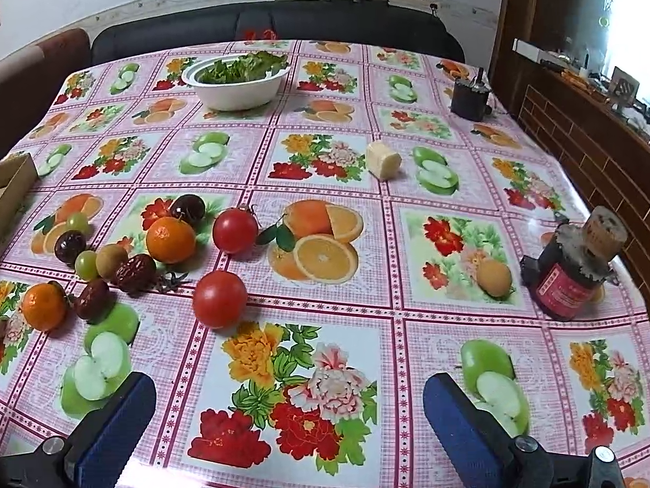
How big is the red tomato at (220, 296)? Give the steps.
Real size ≈ 3.4 cm
Edges: (206, 325), (232, 273)
Size in the image = sqrt((232 - 206)^2 + (325 - 273)^2) = 58 px
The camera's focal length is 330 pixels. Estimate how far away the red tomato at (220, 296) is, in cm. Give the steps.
Distance from the camera = focal length * real size / size in the image = 330 * 3.4 / 58 = 19.3 cm
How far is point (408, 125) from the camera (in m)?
0.374
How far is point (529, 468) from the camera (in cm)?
5.2
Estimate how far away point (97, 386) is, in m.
0.171
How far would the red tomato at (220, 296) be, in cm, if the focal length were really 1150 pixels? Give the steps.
Distance from the camera = focal length * real size / size in the image = 1150 * 3.4 / 58 = 67.4 cm
